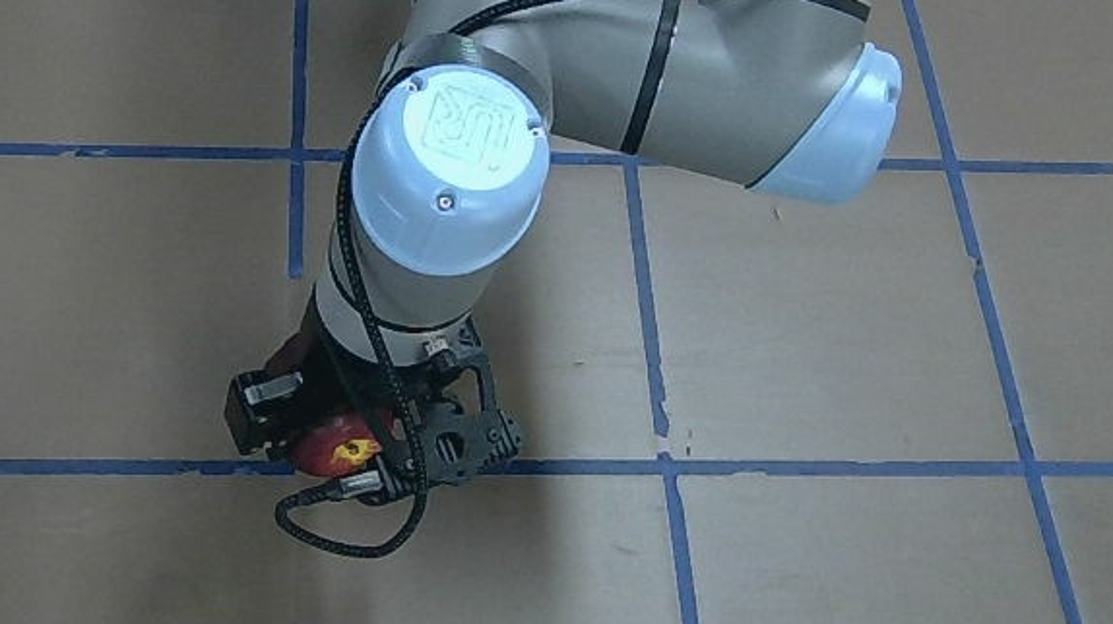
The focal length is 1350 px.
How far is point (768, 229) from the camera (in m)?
0.956
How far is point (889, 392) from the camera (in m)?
0.899
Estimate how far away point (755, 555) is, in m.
0.838
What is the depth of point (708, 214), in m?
0.959
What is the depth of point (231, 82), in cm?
99.9
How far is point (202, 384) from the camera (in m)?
0.878
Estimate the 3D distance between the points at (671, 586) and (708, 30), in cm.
37.9
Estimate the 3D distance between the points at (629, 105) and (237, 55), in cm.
47.5
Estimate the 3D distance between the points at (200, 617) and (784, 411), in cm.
39.9
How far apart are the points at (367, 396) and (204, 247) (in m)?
0.313
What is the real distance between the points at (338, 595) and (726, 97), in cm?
39.3
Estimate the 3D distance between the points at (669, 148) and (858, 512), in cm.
36.6
